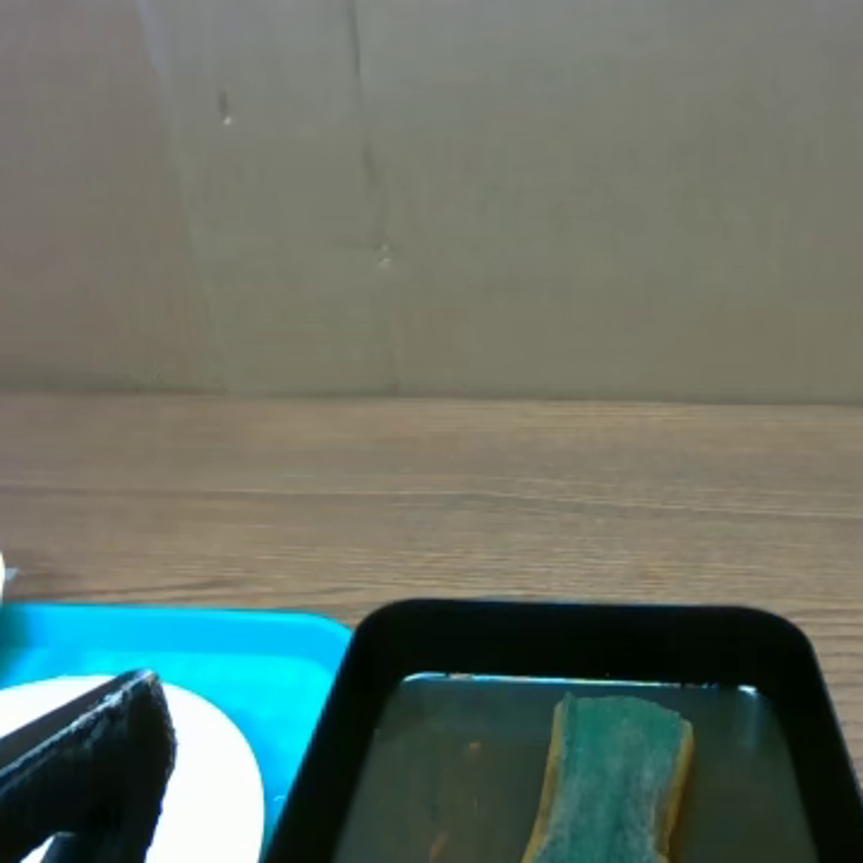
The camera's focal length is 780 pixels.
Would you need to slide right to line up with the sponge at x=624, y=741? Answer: yes
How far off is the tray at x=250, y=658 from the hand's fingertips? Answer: 31.6cm
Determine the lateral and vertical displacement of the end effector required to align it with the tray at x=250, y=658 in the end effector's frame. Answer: 13.9cm to the left and 18.2cm down
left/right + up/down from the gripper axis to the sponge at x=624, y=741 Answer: 3.0cm to the right and 15.2cm down
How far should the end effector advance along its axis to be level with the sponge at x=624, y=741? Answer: 14.0cm
